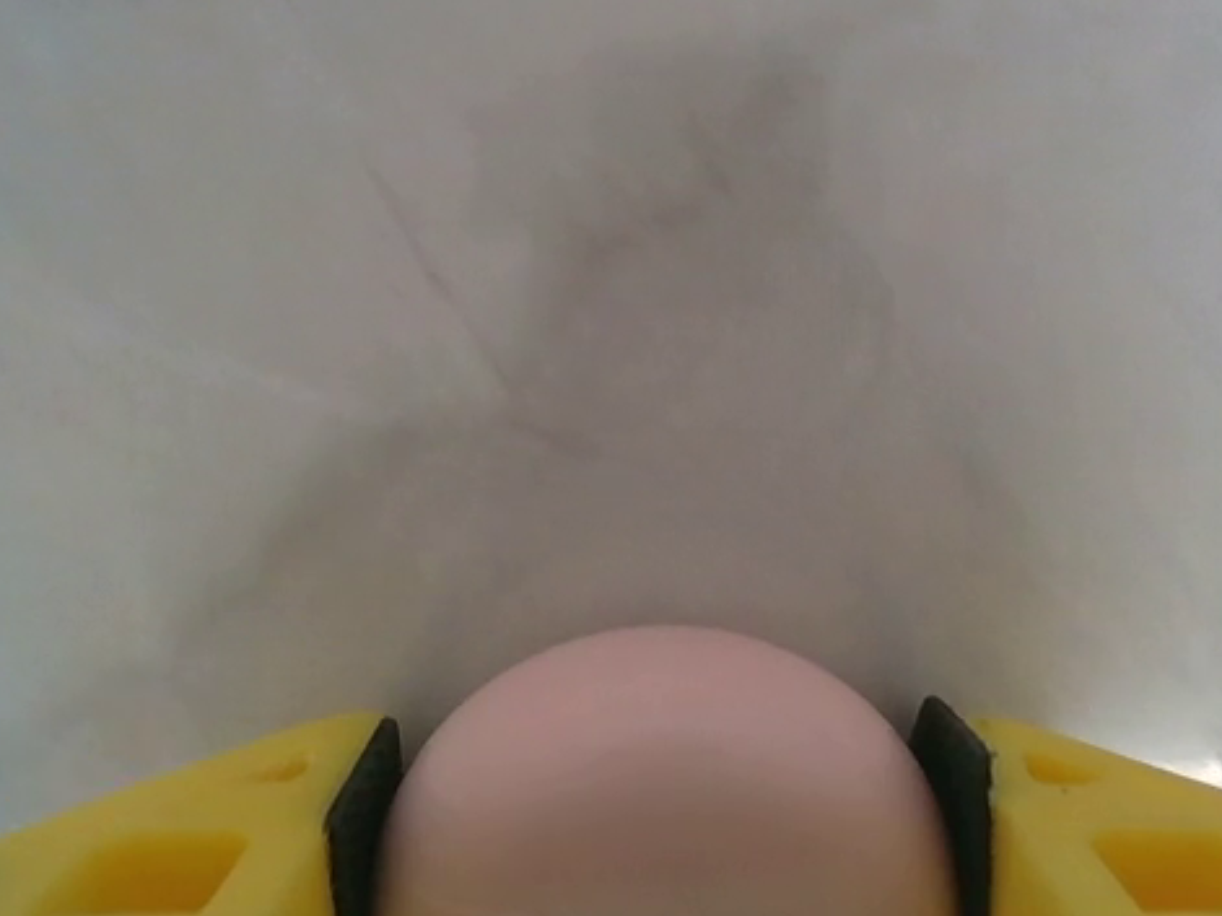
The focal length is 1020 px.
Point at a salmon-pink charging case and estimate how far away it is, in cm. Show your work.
Location: (660, 816)
Edge pixels: (390, 818), (940, 818)
Apparent span = 940 - 390 = 550 px
Actual span ~ 4.1 cm
Depth = focal length * actual span / apparent span = 1020 * 4.1 / 550 = 7.6 cm
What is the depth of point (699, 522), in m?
0.091
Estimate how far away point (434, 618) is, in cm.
9.3
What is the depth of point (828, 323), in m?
0.088
